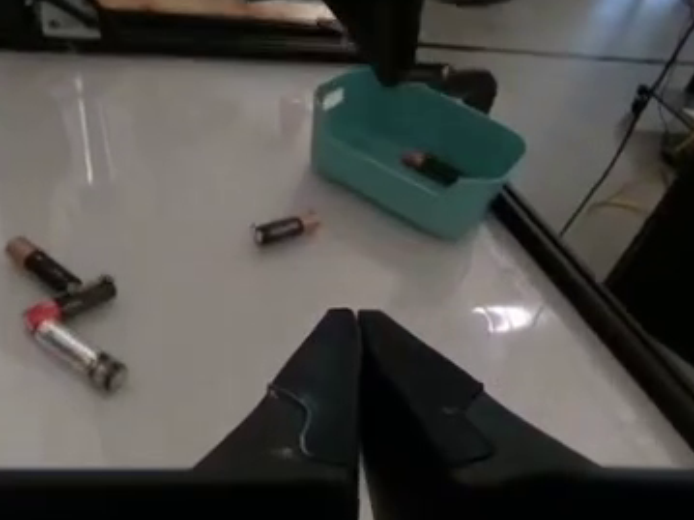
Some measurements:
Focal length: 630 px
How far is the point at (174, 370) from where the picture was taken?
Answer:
0.321 metres.
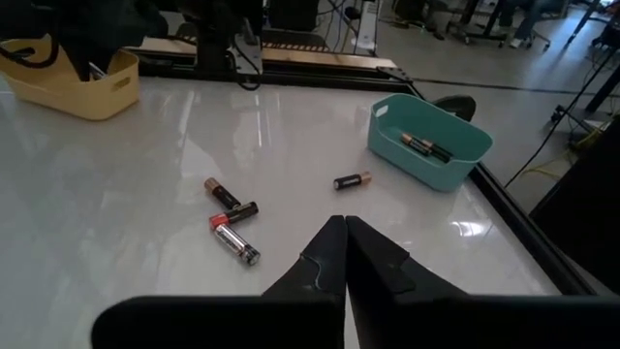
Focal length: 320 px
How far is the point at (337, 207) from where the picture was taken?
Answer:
0.360 metres.
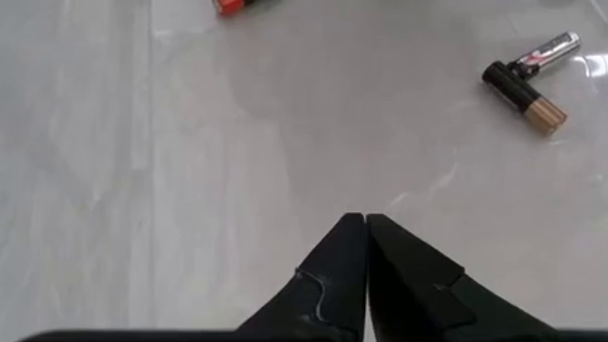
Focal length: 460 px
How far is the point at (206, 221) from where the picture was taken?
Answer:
0.217 metres.
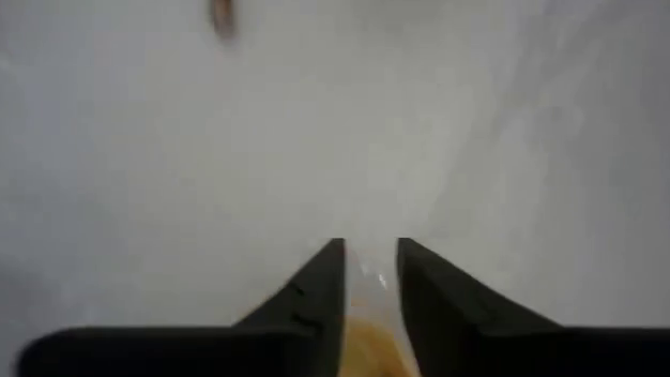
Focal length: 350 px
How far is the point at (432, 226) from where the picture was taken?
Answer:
0.204 metres.
